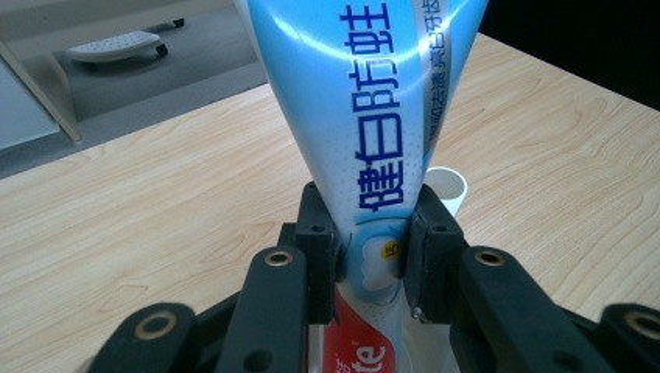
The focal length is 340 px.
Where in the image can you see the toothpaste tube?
(374, 100)

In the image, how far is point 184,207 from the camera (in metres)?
0.281

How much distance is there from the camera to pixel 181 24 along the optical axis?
2.022 metres

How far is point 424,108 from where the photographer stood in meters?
0.076

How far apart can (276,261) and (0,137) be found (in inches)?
64.04

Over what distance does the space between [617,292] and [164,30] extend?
2352 mm

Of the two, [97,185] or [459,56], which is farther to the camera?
[97,185]

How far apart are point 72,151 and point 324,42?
5.122 feet

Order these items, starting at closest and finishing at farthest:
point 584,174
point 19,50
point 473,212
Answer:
1. point 473,212
2. point 584,174
3. point 19,50

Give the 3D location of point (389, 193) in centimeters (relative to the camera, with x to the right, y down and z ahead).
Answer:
(1.4, 0.2, 8.2)

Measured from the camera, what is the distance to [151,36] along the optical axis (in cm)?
169.9

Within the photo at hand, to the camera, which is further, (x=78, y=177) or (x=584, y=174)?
(x=78, y=177)

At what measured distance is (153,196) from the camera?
29.1 centimetres

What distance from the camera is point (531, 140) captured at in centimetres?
31.7

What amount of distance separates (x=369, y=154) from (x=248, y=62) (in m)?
1.771

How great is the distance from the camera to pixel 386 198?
82 mm

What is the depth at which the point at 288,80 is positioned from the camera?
73mm

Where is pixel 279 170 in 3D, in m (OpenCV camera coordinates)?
(-0.046, -0.015, 0.305)
